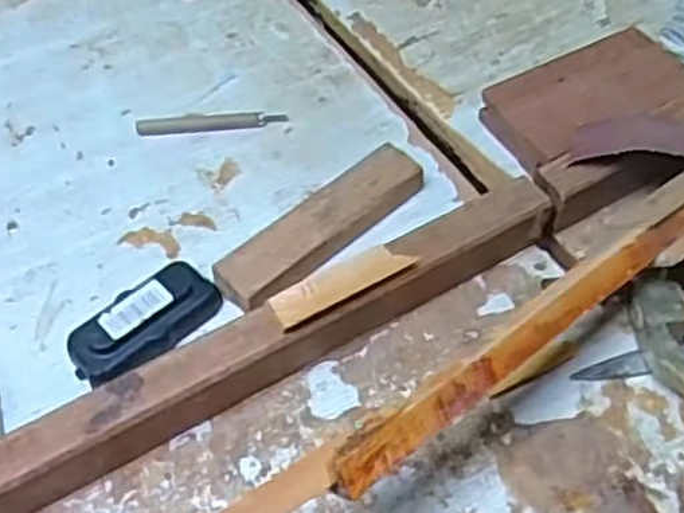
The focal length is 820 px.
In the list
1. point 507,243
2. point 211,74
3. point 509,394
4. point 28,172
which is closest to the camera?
point 509,394

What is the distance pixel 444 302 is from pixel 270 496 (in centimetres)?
24.6

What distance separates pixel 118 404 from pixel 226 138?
0.928 ft

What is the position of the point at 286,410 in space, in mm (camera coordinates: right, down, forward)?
(-37, 102, 543)

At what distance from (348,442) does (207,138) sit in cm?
36.5

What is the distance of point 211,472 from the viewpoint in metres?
0.516

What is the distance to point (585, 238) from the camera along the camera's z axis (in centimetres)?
62.3

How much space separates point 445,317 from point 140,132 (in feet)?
1.022

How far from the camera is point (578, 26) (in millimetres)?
807

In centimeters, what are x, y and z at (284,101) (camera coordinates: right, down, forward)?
(-5.2, -13.8, 72.7)

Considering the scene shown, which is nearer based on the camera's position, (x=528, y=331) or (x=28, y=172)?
(x=528, y=331)

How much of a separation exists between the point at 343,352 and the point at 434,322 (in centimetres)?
7.1

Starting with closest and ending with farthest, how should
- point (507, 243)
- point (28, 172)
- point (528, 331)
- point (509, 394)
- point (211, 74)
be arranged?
point (528, 331) → point (509, 394) → point (507, 243) → point (28, 172) → point (211, 74)

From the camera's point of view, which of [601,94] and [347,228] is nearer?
[347,228]

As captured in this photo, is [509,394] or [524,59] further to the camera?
[524,59]

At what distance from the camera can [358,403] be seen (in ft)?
1.792

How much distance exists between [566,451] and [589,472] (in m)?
0.018

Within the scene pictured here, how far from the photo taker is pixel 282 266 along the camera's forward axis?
59.1 cm

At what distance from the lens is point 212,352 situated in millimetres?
517

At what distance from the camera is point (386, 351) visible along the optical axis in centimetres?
57.3

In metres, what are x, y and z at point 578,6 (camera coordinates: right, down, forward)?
(0.236, -0.250, 0.824)

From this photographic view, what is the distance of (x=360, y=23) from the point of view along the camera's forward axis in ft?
2.625

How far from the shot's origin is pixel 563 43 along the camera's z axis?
791 mm
